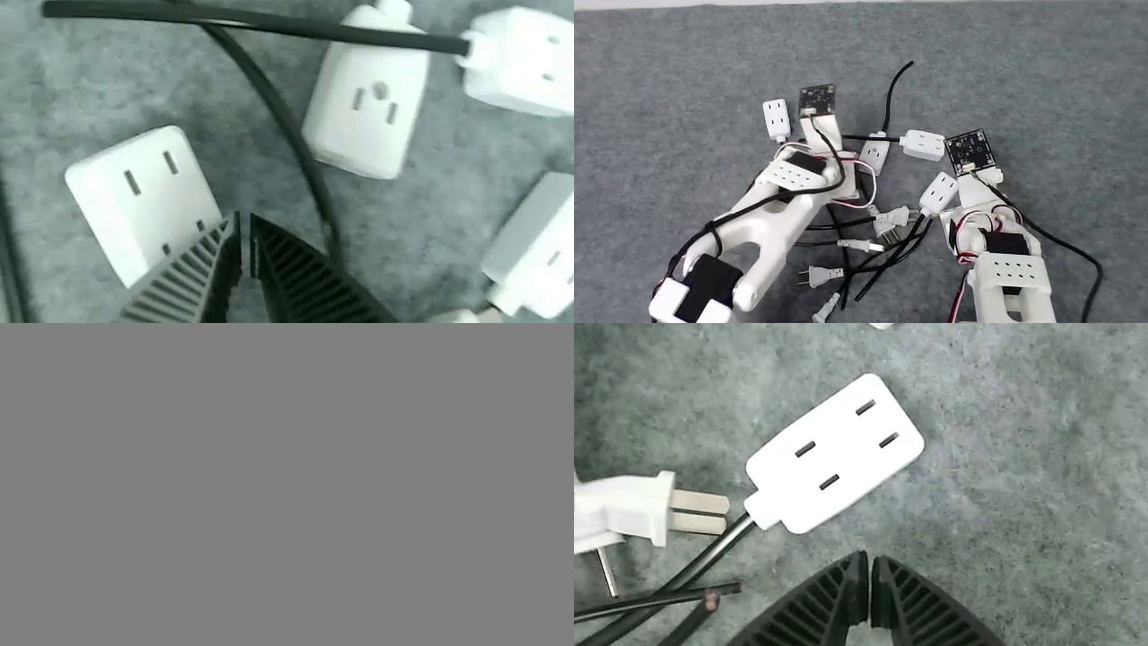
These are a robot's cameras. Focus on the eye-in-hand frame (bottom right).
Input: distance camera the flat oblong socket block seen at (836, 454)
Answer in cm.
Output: 14.0 cm
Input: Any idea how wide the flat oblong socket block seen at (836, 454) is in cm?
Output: 3.1 cm
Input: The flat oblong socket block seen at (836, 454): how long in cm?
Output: 5.8 cm
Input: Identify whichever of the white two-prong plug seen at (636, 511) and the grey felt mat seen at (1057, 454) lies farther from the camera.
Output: The grey felt mat
